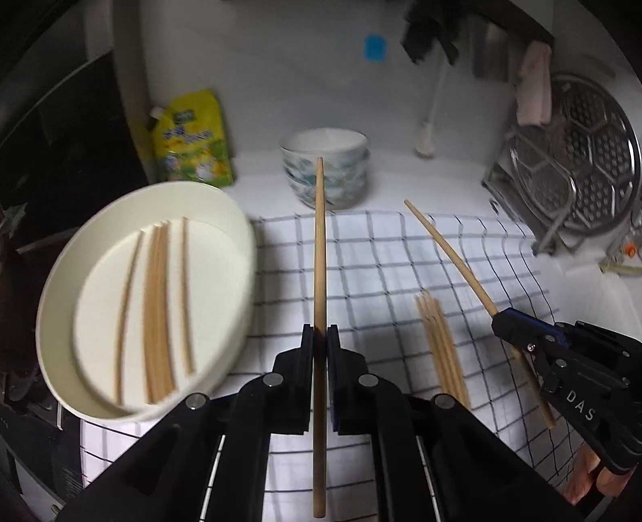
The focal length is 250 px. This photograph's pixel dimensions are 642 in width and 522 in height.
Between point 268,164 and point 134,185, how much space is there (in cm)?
23.5

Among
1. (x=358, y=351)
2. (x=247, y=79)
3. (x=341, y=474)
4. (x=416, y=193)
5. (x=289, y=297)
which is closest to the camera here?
(x=341, y=474)

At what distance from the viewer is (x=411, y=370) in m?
0.22

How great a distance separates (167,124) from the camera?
0.30m

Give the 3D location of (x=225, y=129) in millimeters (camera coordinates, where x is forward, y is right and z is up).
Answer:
(349, -158, 219)

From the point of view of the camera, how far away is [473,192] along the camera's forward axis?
445mm

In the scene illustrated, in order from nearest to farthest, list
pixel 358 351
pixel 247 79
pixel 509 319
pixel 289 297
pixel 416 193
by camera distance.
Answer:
pixel 509 319 < pixel 358 351 < pixel 289 297 < pixel 247 79 < pixel 416 193

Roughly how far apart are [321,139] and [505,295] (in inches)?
13.95

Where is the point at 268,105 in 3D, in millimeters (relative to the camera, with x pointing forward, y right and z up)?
(332, -82, 248)

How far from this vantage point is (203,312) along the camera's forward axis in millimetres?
224

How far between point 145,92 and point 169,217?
0.23 metres

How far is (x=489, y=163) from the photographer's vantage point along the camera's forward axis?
440 mm

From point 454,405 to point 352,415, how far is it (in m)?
0.03

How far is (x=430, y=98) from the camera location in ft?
1.10

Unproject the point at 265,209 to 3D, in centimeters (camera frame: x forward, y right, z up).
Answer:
(36.2, -8.2, 7.8)

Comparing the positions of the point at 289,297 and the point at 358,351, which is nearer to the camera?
the point at 358,351

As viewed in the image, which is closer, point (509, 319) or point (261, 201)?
point (509, 319)

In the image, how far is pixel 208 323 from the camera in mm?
217

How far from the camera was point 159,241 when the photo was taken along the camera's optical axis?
0.28 metres

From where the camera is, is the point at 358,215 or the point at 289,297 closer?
the point at 289,297

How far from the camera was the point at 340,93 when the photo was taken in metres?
0.33

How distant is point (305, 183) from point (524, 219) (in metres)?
0.43

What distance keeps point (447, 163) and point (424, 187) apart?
0.288 ft
